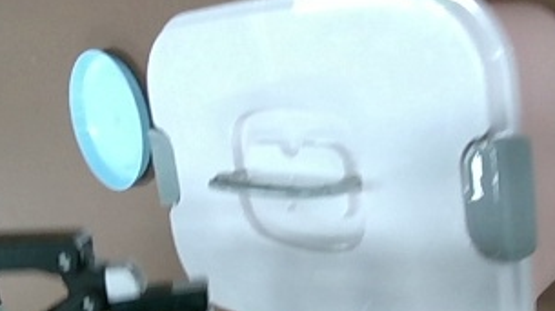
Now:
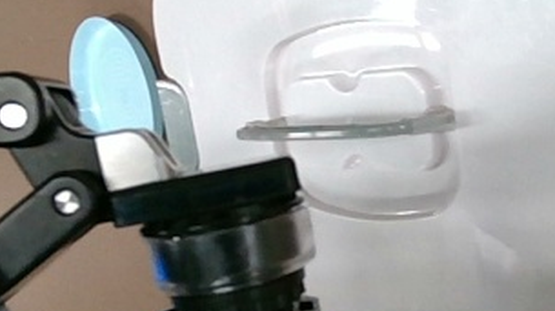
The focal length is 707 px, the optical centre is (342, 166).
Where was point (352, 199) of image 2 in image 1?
[292, 234]
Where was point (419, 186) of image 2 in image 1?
[338, 229]
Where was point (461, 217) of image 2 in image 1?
[366, 254]
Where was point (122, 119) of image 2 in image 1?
[115, 141]
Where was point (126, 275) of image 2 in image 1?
hidden
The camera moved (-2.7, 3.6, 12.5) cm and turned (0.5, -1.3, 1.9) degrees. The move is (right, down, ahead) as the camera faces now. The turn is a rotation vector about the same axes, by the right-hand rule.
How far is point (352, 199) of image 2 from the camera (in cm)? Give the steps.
In image 1: (292, 234)
Lens distortion: small
With the camera's turn undone = (292, 234) rotated by (-0.5, 1.3, -1.9) degrees = (310, 241)
Disparity in x = 310 - 352 = -42 px
Pixels from centre = 310 - 342 = -32 px
Depth = (focal length * move right - pixels from centre * move ahead) / disparity = (707 * (-2.7) - (-32) * 12.5) / (-42) = (-1908.9 - (-400)) / (-42) = -1508.9 / (-42) = 35.9 cm
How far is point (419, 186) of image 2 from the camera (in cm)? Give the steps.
In image 1: (338, 229)
Lens distortion: small
With the camera's turn undone = (338, 229) rotated by (-0.5, 1.3, -1.9) degrees = (356, 235)
Disparity in x = 356 - 419 = -63 px
Pixels from centre = 356 - 342 = 14 px
Depth = (focal length * move right - pixels from centre * move ahead) / disparity = (707 * (-2.7) - 14 * 12.5) / (-63) = (-1908.9 - 175) / (-63) = -2083.9 / (-63) = 33.1 cm
